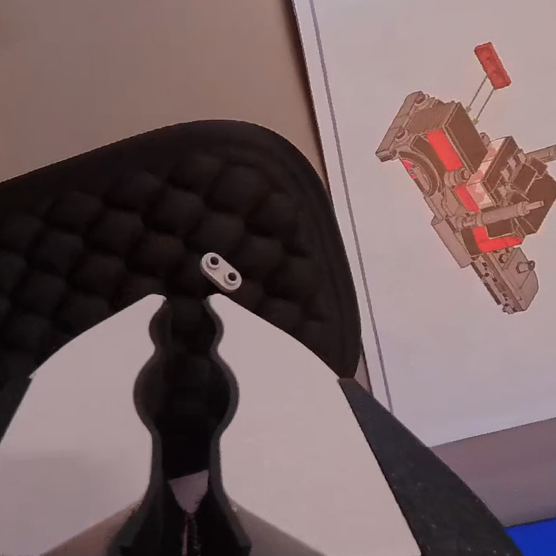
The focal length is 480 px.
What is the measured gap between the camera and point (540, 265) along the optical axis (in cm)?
20.6

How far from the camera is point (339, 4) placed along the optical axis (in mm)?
184

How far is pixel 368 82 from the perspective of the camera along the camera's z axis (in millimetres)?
189

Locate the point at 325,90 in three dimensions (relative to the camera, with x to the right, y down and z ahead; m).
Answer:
(0.014, -0.065, 0.186)

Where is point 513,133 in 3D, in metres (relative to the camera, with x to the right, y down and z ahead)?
(0.081, -0.050, 0.199)

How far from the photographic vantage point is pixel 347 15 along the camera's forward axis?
0.606 ft

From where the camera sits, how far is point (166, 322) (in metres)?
0.115

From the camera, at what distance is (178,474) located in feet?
0.565

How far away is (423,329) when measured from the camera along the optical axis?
20.2cm

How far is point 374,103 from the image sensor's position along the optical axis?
190 millimetres

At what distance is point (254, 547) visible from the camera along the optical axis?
66 mm
